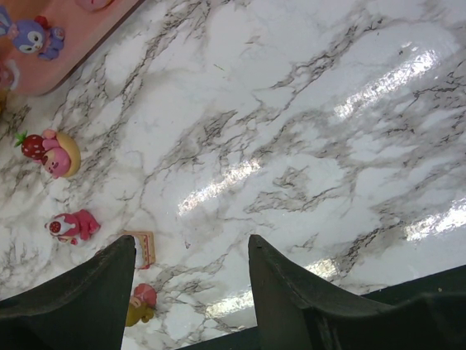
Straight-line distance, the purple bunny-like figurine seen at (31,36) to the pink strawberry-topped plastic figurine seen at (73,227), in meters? 0.213
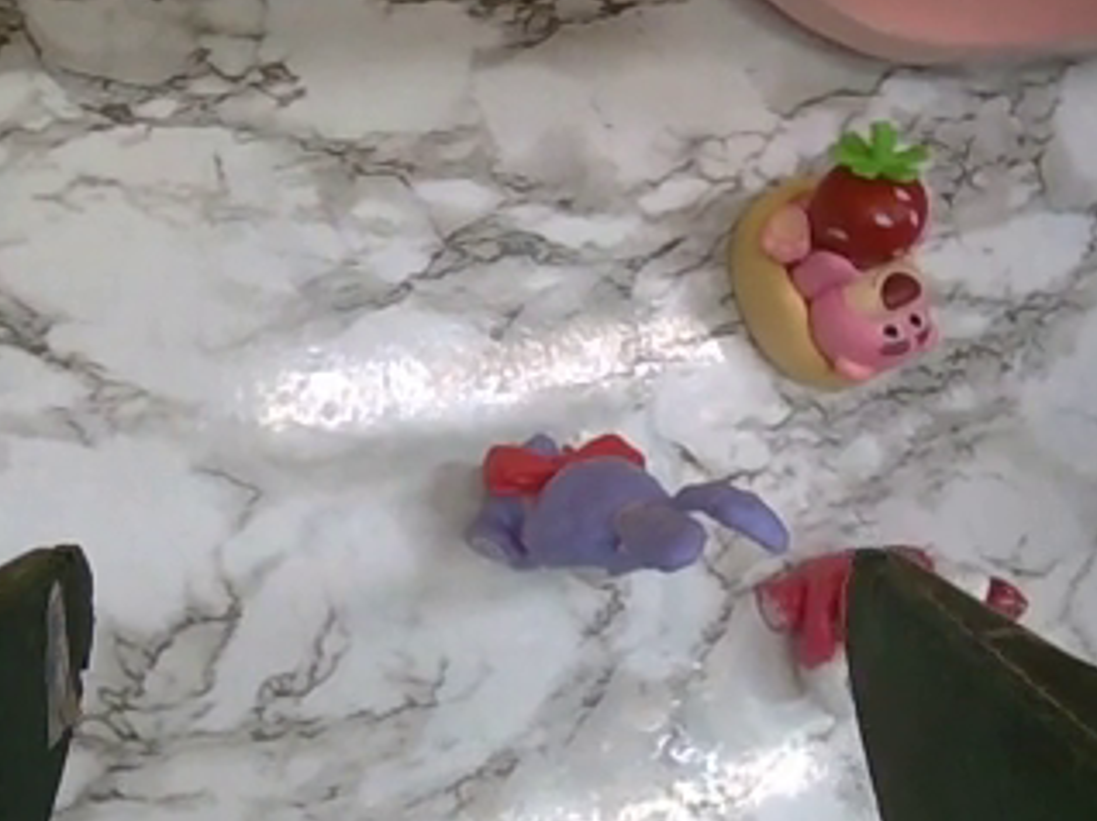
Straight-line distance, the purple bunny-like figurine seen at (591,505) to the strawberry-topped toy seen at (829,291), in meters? 0.104
